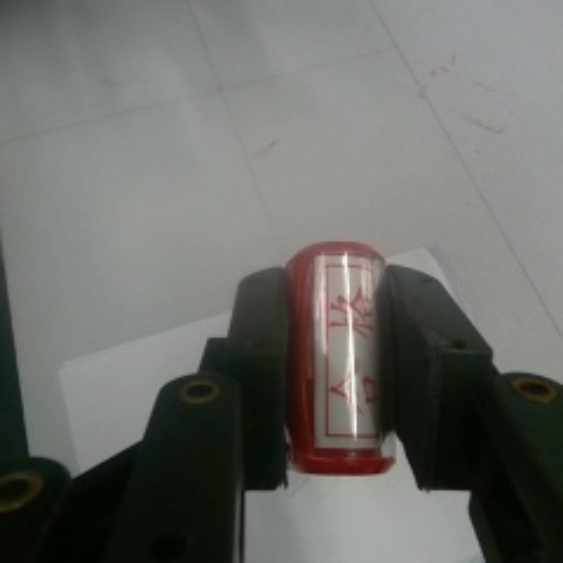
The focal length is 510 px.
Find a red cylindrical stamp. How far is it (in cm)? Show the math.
Location: (336, 414)
Edges: (338, 242), (341, 472)
Size in pixels = √((341 − 338)² + (472 − 242)²) = 230 px
Physical size ≈ 4.3 cm
Distance = focal length × physical size / size in pixels = 510 × 4.3 / 230 = 9.5 cm
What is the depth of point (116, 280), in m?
0.20
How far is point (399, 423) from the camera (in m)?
0.09
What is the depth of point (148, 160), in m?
0.22
